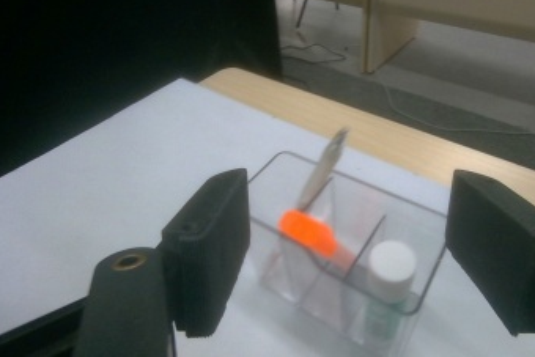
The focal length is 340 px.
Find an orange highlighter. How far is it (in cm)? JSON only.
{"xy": [304, 228], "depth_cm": 19.5}
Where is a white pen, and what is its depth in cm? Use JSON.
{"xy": [332, 151], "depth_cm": 21.9}
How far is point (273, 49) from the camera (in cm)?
139.3
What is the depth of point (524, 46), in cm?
197.1
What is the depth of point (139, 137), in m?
0.44
